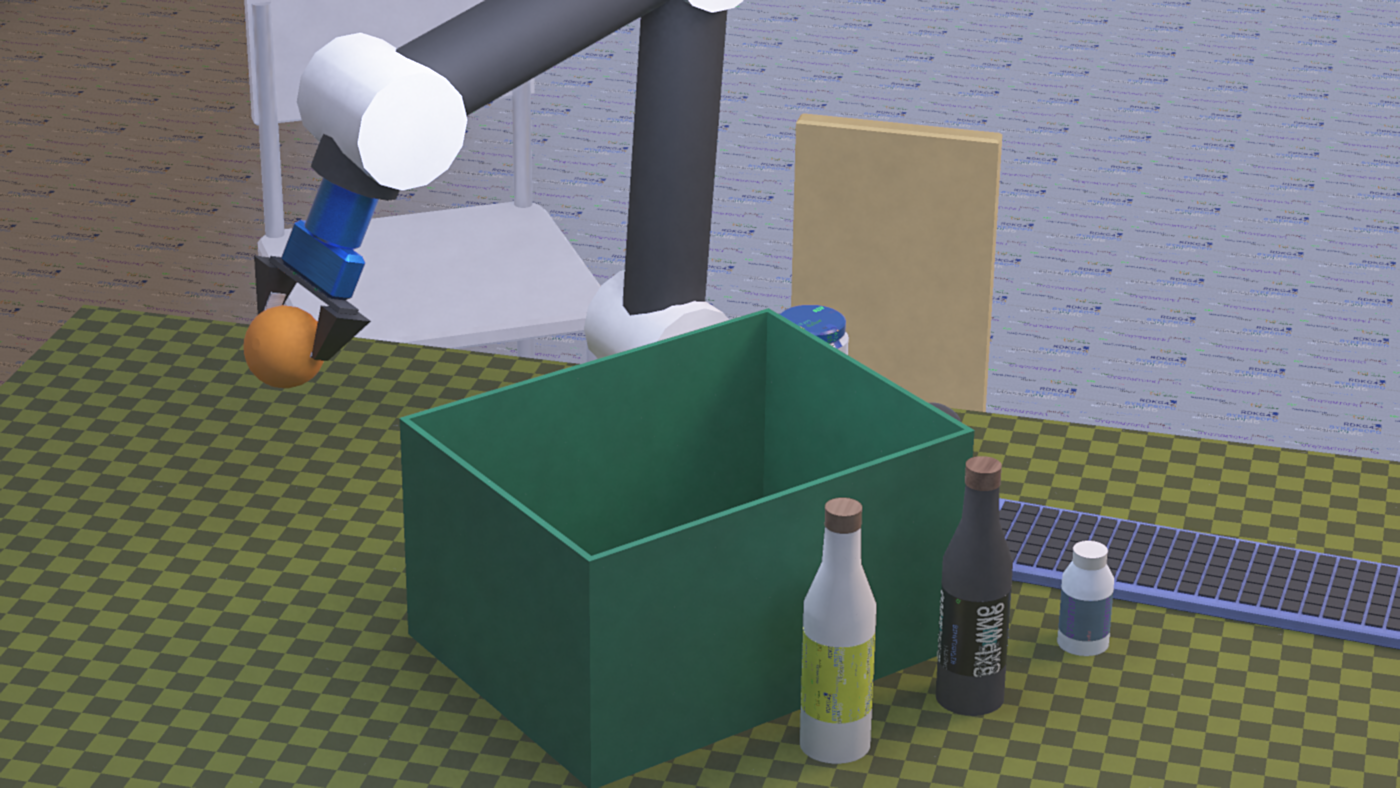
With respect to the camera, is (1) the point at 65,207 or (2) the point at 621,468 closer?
(2) the point at 621,468

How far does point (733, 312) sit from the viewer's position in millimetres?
5223

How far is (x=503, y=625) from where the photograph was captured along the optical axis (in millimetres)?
2515

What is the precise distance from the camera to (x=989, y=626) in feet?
8.29

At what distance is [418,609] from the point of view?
264.6 cm

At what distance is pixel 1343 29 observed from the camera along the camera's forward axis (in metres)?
6.56

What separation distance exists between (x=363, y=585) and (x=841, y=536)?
1.797 ft

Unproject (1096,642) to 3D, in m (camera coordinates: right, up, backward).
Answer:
(0.355, -0.222, -2.652)

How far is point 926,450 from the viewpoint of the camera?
8.340ft

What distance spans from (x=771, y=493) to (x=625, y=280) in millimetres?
270

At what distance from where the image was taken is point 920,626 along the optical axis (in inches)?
103.32

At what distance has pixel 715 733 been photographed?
2522 mm

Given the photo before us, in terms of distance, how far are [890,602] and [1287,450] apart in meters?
0.62

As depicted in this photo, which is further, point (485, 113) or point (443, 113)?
point (485, 113)

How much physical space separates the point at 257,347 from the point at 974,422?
776 millimetres

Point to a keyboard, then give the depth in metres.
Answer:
[1212, 574], 2.753 metres

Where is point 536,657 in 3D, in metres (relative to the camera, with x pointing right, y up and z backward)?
(-0.137, -0.221, -2.480)
